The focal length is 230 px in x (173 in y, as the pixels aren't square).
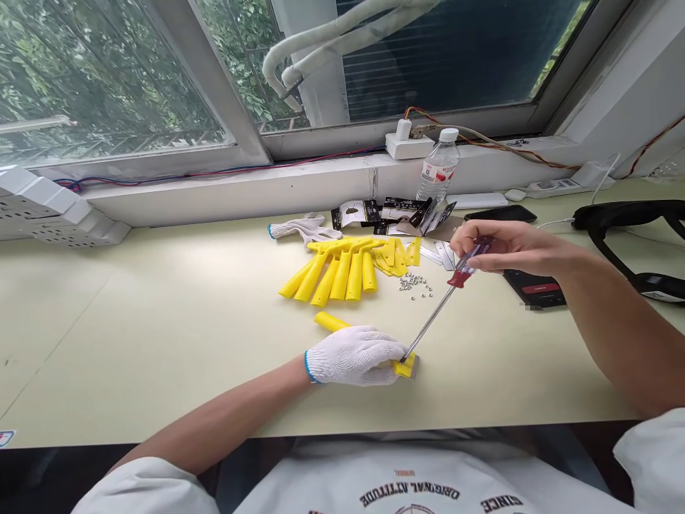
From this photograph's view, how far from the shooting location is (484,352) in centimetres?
34.7

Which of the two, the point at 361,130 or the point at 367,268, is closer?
the point at 367,268

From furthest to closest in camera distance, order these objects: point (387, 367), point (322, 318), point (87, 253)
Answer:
1. point (87, 253)
2. point (322, 318)
3. point (387, 367)

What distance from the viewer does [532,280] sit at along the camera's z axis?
41.3 centimetres

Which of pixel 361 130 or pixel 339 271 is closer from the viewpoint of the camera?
pixel 339 271

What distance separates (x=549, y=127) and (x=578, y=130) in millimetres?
82

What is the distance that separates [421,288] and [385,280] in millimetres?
73

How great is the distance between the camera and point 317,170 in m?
0.545

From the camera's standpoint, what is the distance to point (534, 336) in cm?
34.9

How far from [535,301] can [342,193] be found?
0.504m

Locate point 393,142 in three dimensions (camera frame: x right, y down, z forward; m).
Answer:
(0.117, -0.344, 0.513)

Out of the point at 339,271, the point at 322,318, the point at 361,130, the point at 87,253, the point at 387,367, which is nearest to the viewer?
the point at 387,367

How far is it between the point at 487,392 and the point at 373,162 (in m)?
0.616

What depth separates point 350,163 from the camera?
0.545 metres

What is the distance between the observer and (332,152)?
1.977 feet

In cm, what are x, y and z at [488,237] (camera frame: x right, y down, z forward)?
(17.1, -3.0, 26.1)

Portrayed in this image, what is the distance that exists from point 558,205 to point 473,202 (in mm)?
186

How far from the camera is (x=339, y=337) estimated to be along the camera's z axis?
32.7 cm

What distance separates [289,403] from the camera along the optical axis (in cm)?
30.5

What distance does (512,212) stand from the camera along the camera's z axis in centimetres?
70.7

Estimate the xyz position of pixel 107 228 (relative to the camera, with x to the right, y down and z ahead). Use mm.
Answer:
(-651, -104, 650)

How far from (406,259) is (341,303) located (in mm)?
184

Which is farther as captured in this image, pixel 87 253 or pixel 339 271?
pixel 87 253
